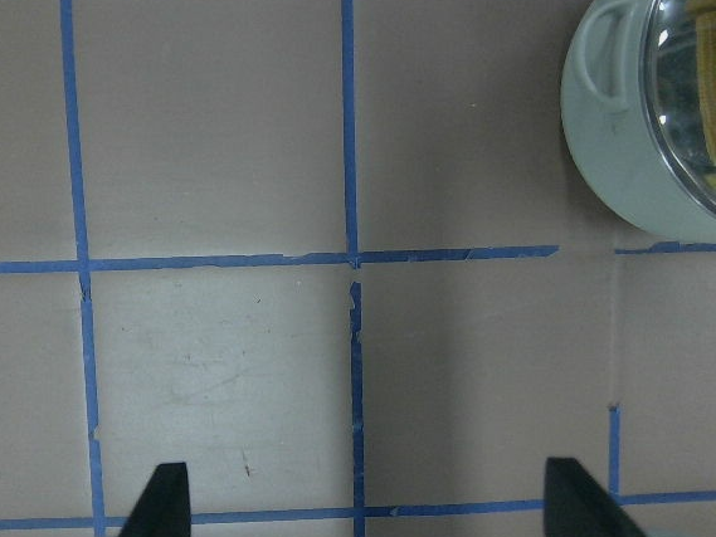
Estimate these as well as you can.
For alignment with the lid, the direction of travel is right.
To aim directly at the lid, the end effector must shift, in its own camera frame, up.
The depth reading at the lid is 374 mm.
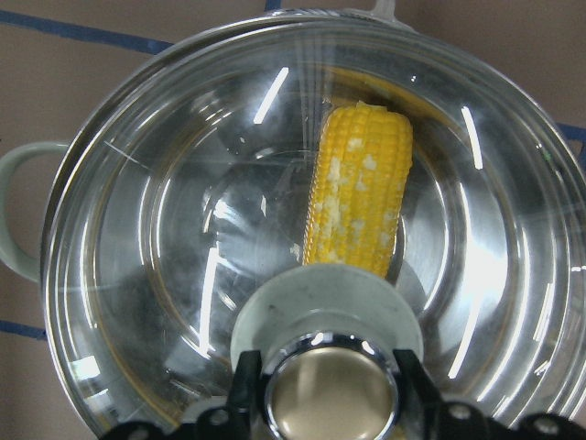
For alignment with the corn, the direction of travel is right.
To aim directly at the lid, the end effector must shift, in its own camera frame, up.
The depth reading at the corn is 217 mm.
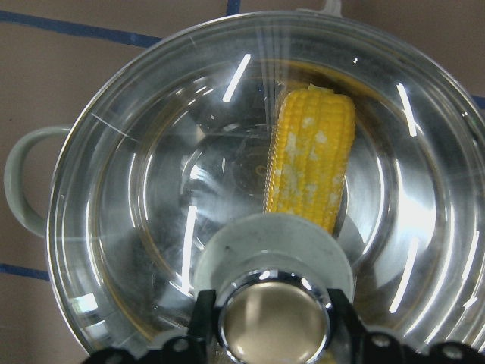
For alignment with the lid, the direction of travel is left.
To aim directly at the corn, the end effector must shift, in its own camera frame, up.
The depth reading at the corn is 215 mm.
